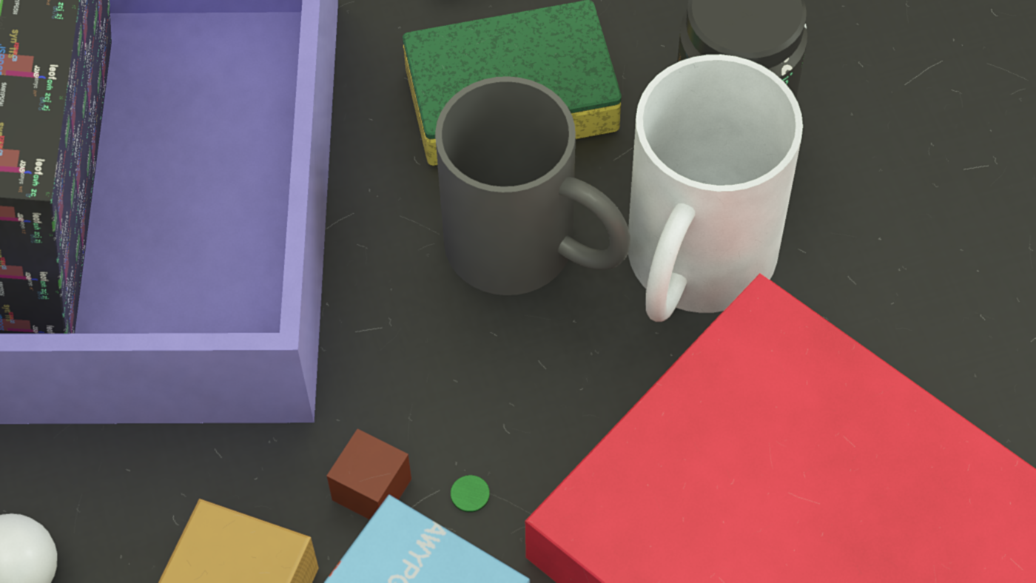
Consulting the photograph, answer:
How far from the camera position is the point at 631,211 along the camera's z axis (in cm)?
99.8

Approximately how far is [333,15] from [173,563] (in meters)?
0.33

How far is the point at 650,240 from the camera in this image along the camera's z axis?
0.98 m

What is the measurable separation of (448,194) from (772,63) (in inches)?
6.75

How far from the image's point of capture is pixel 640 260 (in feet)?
3.32

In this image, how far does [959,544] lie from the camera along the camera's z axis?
35.62 inches

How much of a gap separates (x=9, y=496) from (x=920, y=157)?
496 millimetres

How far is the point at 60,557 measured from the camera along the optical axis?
954 mm

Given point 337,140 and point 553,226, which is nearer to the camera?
point 553,226

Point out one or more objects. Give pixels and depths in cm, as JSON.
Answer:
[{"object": "coin", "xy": [470, 493], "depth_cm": 96.6}]

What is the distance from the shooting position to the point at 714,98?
984mm

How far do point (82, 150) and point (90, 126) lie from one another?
3.6 cm

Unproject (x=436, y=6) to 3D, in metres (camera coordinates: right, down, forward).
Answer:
(-0.045, -0.158, 1.117)

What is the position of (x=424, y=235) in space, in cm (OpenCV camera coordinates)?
(-4.8, -2.9, 104.2)

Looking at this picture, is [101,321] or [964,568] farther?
[101,321]

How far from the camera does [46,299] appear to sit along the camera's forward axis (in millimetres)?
937

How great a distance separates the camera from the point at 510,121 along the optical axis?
1001 mm

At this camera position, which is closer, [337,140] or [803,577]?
[803,577]
